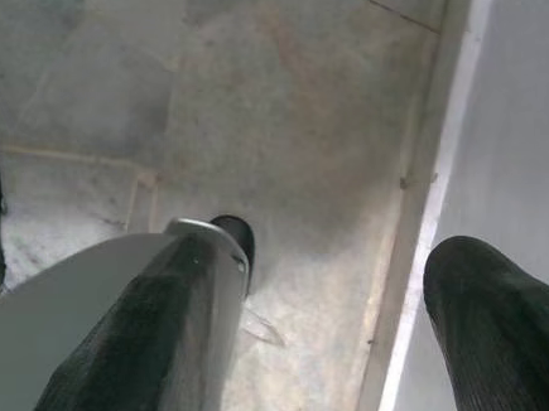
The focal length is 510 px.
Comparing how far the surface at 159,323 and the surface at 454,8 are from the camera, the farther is the surface at 454,8.
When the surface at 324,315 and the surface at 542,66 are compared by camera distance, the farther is the surface at 324,315.
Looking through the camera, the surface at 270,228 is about 61.8cm away.
